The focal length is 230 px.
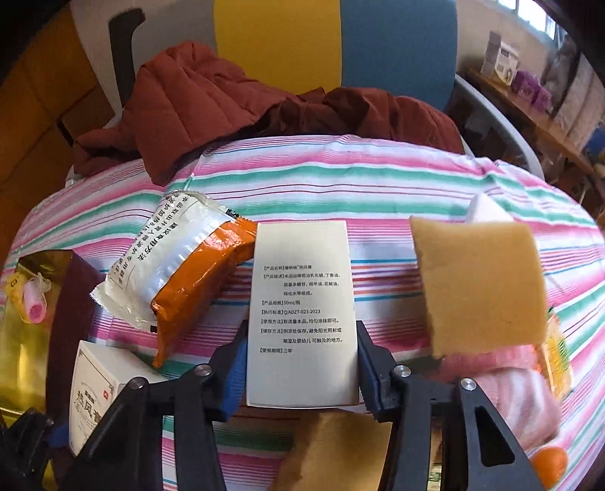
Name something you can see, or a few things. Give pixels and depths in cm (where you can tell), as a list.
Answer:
- table [340,181]: 20.1 cm
- pink cloth [510,385]

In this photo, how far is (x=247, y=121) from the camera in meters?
0.248

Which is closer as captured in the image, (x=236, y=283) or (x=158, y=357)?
(x=158, y=357)

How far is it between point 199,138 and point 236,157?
0.050m

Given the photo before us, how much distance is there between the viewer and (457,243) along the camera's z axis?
0.325 feet

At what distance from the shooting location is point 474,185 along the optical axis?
0.195m

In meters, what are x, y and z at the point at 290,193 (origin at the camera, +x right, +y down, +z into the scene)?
(-0.010, -0.061, 0.197)

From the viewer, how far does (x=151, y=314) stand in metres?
0.107

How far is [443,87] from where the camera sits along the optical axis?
0.457m

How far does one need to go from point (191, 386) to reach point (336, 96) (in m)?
0.341

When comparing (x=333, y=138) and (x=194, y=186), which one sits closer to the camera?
(x=194, y=186)

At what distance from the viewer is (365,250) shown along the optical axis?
169 mm

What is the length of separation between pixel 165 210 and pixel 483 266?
0.184 metres

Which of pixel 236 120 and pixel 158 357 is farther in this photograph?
pixel 236 120

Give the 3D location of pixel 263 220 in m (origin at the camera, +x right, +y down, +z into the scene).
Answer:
(-0.030, -0.035, 0.185)

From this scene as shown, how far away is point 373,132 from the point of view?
0.802 ft

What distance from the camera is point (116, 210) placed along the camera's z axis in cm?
21.7

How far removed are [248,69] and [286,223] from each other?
0.691 m
